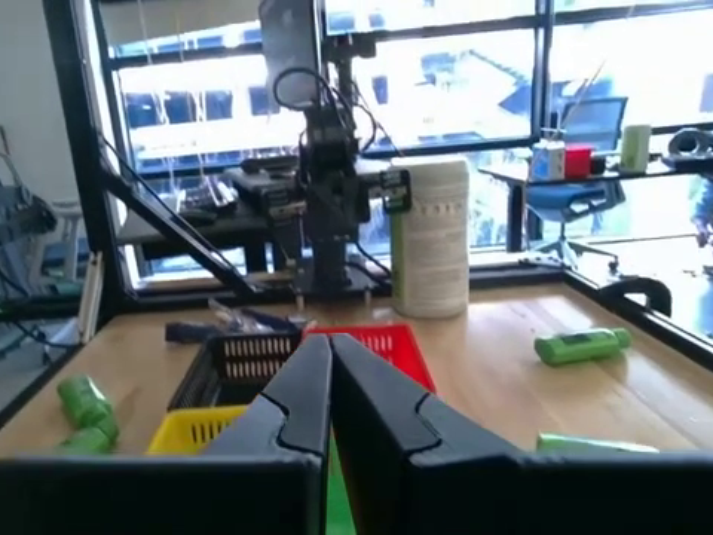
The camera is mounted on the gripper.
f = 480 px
Give me the side offset to the red basket seen at 386,339, measured from the fingertips. Looks like 9 centimeters right.
How far must I push the gripper forward so the fingertips line up with the red basket seen at 386,339? 36 centimeters forward.
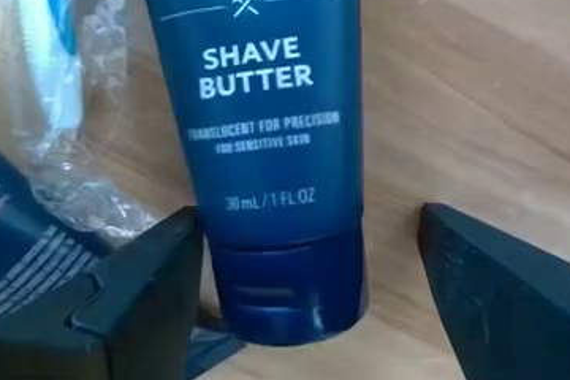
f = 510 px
Give me the side offset to the toothbrush seen at 46,26, measured from the fingertips. Looks like 5 centimeters left.
